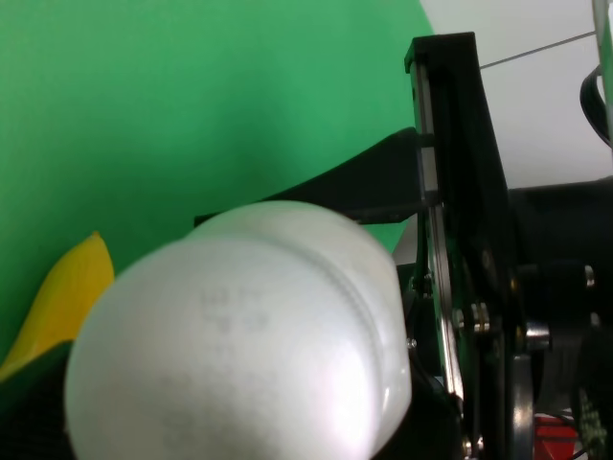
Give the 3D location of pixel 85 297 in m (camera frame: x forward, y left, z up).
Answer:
(0.274, 0.102, -0.033)

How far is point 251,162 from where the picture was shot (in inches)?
15.82

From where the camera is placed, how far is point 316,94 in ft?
1.497

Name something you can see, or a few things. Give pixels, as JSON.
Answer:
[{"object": "bottle", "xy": [249, 336]}]

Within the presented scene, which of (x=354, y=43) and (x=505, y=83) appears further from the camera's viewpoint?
(x=505, y=83)

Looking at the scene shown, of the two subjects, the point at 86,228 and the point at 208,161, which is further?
the point at 208,161

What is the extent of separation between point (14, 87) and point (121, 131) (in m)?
0.058

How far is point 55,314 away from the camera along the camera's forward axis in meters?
0.263

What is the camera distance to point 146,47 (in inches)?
13.59

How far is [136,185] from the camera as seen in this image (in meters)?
0.333

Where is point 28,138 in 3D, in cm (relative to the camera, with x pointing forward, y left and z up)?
(29.1, 13.7, 4.4)

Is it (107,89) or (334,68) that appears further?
(334,68)

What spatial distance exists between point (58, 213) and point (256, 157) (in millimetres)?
146

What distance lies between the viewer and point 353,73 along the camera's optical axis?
0.492 meters

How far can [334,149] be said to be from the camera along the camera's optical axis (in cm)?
47.2

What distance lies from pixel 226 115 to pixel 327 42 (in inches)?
5.03

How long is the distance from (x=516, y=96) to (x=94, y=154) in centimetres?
44.7

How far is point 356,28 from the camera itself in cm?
49.5
